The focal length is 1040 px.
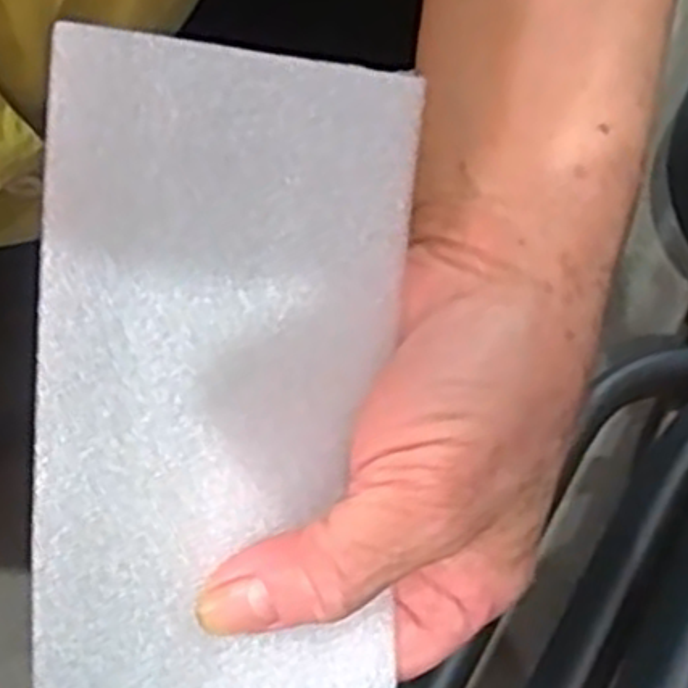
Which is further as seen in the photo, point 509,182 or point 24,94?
point 24,94

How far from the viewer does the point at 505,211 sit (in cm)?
23.1

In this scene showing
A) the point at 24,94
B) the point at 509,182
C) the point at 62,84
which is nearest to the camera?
the point at 62,84

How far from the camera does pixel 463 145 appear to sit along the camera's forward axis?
0.802 feet

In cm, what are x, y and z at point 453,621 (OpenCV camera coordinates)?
(2.5, 6.2, 23.1)

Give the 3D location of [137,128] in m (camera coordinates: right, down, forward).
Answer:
(-0.039, -0.041, 0.198)

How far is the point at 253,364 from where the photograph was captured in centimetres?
21.7

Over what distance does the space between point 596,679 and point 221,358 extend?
207 millimetres

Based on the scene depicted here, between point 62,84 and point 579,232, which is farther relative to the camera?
point 579,232

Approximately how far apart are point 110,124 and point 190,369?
5.0cm

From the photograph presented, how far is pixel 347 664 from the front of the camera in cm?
22.5

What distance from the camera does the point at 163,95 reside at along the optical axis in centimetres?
19.9

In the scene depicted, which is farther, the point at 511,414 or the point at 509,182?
the point at 509,182

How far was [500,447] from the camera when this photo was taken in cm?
21.0

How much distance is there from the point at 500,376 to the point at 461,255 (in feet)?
0.111

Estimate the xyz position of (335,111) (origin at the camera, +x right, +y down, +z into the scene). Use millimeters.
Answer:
(-2, -47, 218)

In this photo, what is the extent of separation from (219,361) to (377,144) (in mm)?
57

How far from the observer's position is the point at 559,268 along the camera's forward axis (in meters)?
0.225

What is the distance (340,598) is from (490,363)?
56 millimetres

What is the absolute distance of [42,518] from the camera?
0.200 meters

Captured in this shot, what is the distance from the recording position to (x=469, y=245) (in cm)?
23.4

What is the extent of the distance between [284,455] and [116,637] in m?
0.052

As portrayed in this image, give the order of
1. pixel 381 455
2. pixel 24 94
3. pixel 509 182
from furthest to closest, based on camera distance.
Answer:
pixel 24 94, pixel 509 182, pixel 381 455
